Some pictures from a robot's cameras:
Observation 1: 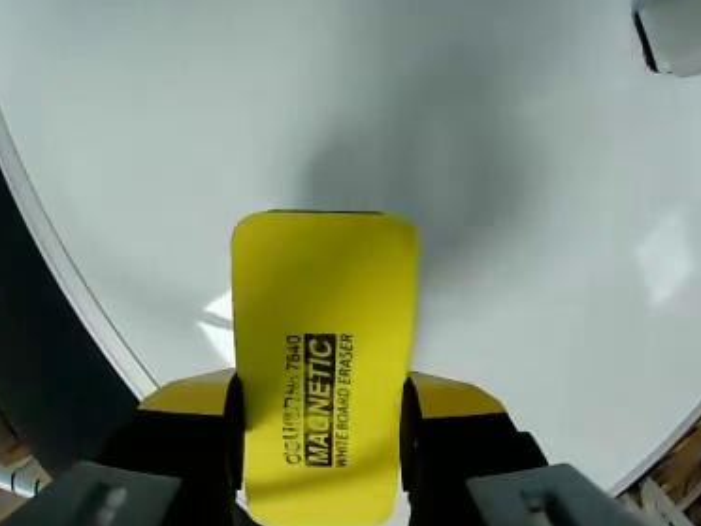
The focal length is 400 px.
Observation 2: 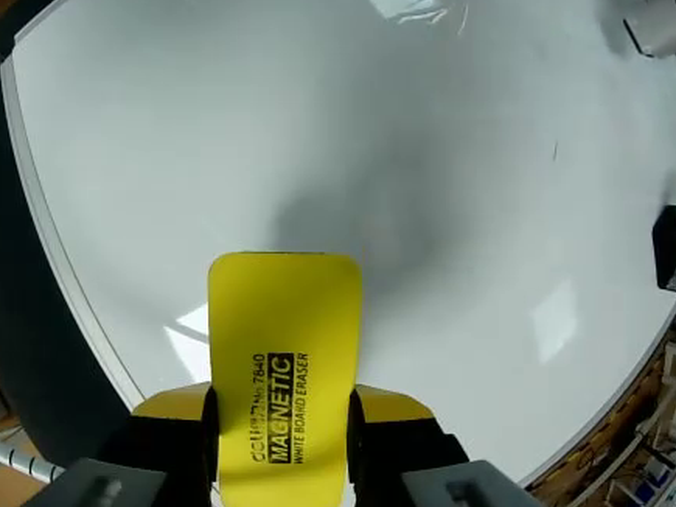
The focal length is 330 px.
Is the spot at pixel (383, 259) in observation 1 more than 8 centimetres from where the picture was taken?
yes
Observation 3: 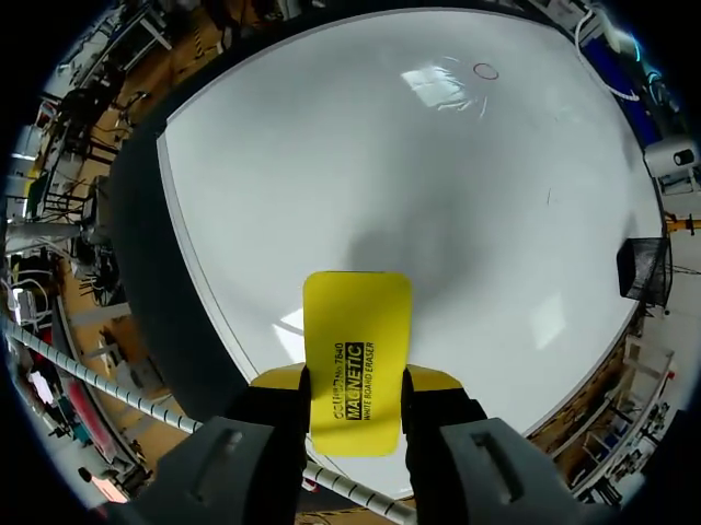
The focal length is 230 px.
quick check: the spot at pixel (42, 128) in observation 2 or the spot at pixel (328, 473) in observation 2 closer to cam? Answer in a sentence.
The spot at pixel (328, 473) in observation 2 is nearer the lens.
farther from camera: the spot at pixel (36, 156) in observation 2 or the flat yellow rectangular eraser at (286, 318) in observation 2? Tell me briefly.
the spot at pixel (36, 156) in observation 2
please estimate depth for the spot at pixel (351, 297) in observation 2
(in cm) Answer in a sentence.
It's roughly 9.7 centimetres from the lens.
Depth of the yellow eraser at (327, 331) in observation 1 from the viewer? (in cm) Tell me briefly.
9.8 centimetres, roughly.
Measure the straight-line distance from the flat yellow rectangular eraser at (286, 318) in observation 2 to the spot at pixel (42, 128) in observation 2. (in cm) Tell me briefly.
Looks like 22.1 centimetres.
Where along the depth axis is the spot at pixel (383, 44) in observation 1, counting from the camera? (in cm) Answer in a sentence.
I'd say 15.7 centimetres.
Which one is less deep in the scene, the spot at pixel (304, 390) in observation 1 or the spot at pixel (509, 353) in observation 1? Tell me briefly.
The spot at pixel (304, 390) in observation 1, I think.
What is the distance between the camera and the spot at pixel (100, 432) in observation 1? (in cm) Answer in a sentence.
The depth is 19.9 centimetres.
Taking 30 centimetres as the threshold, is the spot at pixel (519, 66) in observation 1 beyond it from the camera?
no
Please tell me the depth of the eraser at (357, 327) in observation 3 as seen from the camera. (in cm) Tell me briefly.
Around 9.3 centimetres.
